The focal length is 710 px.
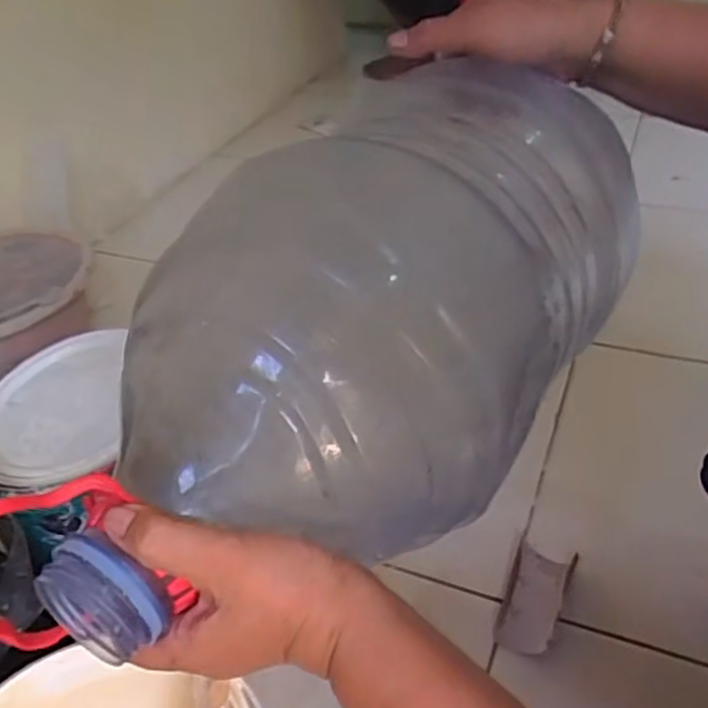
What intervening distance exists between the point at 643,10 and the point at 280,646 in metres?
0.40

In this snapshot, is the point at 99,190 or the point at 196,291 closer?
the point at 196,291

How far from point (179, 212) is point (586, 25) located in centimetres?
98.8

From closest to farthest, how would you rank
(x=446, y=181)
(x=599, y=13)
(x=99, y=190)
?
(x=446, y=181)
(x=599, y=13)
(x=99, y=190)

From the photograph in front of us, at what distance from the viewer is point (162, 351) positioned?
0.33 m

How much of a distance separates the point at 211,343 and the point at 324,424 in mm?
63

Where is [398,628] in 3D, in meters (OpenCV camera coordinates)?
(0.018, 0.112, 0.287)

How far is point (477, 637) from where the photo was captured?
23.55 inches

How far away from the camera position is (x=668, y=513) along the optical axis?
657mm

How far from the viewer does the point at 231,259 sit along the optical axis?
33.7 cm

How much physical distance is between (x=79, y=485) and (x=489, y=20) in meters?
0.36

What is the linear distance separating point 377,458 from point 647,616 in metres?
0.41

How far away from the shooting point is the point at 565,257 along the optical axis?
0.40 meters

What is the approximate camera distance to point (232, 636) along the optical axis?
0.29 meters

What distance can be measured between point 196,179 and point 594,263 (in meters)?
1.01

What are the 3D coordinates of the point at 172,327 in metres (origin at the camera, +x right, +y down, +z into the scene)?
(-0.086, -0.013, 0.333)

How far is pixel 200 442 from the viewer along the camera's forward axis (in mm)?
313

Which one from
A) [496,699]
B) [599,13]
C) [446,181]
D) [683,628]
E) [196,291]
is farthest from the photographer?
[683,628]

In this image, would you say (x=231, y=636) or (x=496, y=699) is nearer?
(x=496, y=699)

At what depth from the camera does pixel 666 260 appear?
3.610ft

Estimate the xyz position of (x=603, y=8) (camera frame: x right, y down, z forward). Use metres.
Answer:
(0.152, -0.210, 0.430)

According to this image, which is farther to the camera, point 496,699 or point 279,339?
point 279,339

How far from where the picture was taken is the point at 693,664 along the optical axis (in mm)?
554
